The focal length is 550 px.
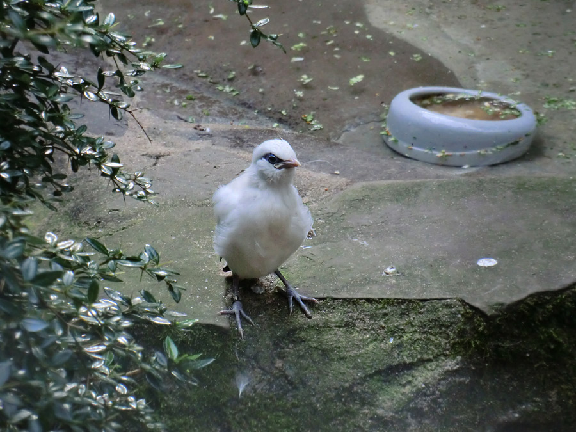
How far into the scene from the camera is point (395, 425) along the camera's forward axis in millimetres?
3201

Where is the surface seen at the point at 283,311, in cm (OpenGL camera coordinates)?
(-3, -60, -342)

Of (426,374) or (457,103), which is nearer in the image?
(426,374)

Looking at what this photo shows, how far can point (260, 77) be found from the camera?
7.91 m

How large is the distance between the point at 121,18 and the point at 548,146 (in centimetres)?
701

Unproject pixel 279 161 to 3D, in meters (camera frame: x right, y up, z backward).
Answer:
(-0.05, 0.30, -3.04)

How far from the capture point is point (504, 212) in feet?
14.1

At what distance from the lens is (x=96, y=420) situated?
5.26 feet

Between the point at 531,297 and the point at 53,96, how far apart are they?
2.91 m

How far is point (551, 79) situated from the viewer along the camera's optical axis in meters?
7.54

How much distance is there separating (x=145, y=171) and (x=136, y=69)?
9.12 ft

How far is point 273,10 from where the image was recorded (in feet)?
28.9

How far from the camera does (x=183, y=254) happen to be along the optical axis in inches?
155

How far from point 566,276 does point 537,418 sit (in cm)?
92

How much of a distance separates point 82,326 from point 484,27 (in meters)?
8.58

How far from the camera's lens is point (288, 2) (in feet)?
29.3

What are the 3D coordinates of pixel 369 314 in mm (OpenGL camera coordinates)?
(508, -614, -3402)

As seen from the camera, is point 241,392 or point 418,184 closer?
point 241,392

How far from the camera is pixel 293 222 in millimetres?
3127

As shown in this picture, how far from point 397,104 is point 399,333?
148 inches

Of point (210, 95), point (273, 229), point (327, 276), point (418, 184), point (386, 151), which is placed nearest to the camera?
point (273, 229)

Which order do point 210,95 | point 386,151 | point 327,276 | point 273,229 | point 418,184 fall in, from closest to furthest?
point 273,229 < point 327,276 < point 418,184 < point 386,151 < point 210,95

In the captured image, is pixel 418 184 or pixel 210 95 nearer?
pixel 418 184
